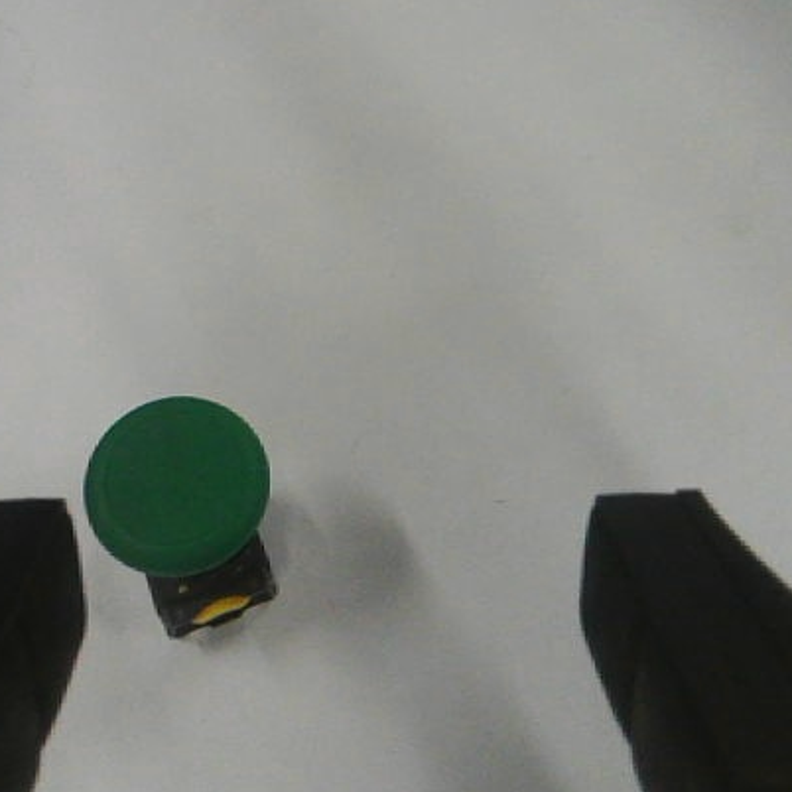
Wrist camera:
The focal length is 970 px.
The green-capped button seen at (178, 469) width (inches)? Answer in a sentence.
The real width of the green-capped button seen at (178, 469) is roughly 1.4in.

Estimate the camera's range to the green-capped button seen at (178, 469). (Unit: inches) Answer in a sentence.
Relative to the camera, the green-capped button seen at (178, 469) sits at a depth of 7.8in.

